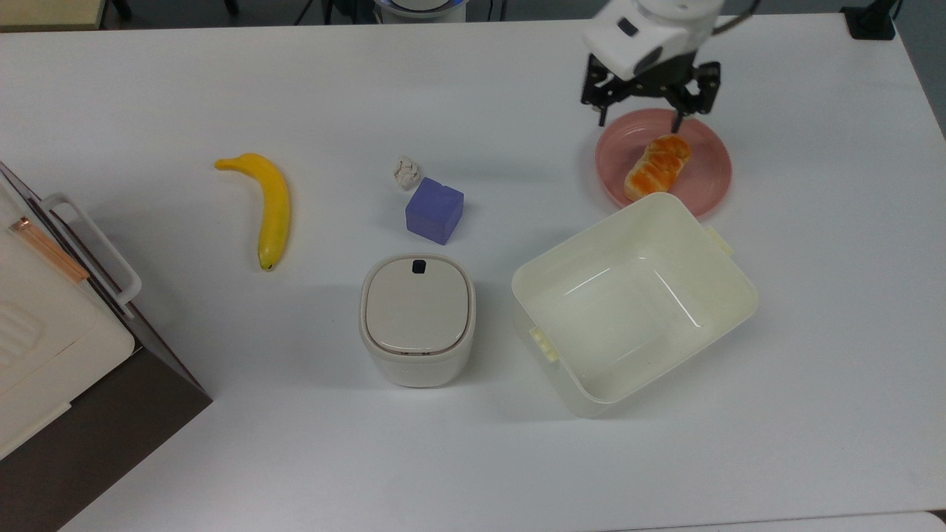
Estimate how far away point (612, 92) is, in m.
0.749
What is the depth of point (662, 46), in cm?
60.8
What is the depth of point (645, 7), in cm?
59.8
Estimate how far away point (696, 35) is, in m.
0.615
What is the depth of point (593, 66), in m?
0.718
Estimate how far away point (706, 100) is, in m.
0.732
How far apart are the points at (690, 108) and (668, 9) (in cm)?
19.3
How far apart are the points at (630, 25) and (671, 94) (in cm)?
14.2
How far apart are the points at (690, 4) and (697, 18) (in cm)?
2.1
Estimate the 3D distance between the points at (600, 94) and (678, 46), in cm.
15.4
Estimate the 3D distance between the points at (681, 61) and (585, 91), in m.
0.124
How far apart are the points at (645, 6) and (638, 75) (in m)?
0.096
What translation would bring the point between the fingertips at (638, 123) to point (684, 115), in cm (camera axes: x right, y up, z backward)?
4.2, -0.1, 4.5
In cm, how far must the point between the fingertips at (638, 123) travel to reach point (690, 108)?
7.0
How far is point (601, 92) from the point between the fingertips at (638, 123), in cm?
7.1
